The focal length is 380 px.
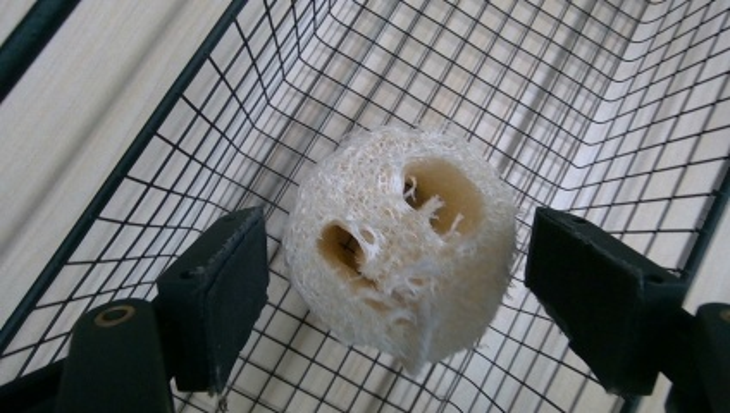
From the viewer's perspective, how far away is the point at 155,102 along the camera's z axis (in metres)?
0.168

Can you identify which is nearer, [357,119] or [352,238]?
[352,238]

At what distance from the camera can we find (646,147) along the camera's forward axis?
0.644ft

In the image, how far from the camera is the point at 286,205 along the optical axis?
171 mm

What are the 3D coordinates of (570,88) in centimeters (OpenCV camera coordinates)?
(10.7, -6.2, 19.3)

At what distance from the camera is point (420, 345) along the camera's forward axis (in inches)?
3.60

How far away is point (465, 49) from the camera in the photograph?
188mm

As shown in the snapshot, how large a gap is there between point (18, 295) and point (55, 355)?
0.100 feet

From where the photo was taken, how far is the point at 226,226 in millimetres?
84

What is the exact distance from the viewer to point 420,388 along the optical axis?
0.173m

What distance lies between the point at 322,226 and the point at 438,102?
11.4 centimetres

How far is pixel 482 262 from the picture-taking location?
0.095 meters

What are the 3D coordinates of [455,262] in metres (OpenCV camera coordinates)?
(0.023, 0.014, 0.094)

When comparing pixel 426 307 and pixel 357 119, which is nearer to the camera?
pixel 426 307

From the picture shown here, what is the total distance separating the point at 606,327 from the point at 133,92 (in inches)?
7.64

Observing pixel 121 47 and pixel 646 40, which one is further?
pixel 646 40

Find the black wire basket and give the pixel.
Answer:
[173,110]

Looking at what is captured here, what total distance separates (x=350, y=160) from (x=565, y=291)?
61 mm
